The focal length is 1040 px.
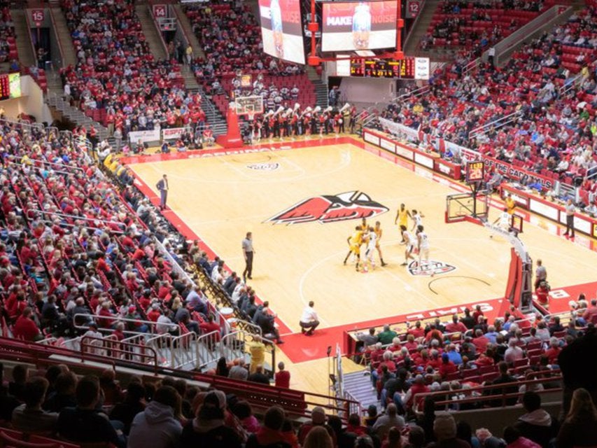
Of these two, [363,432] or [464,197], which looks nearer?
[363,432]

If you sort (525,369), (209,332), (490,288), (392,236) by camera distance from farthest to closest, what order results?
(392,236)
(490,288)
(209,332)
(525,369)

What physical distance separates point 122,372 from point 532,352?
271 inches

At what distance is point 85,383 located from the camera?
7.49 m

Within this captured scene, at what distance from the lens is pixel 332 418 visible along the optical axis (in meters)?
10.0

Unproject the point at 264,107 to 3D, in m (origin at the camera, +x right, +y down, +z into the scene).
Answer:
(-1.61, -5.58, 49.89)

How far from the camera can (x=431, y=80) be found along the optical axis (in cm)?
4883

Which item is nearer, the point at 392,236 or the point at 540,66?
the point at 392,236

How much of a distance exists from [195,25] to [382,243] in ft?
91.5

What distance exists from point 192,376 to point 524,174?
79.2 ft

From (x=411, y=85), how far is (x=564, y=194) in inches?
721

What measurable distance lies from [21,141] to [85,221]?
10.9 metres

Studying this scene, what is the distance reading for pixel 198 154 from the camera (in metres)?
44.3

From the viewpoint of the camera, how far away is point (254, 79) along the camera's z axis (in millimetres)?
51769

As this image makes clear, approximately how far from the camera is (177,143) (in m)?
45.0

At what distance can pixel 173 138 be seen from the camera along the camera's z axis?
4580 cm

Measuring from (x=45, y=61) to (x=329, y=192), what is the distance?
22.0 meters

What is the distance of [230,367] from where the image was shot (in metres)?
15.3

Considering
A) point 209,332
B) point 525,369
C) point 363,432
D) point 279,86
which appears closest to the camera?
point 363,432

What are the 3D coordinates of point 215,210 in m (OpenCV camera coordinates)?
(-2.77, -0.45, 34.62)

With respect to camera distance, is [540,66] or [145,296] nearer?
[145,296]

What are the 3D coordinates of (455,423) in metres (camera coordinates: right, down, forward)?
(1.16, 1.47, 7.70)

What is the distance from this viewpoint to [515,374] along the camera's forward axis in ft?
47.9
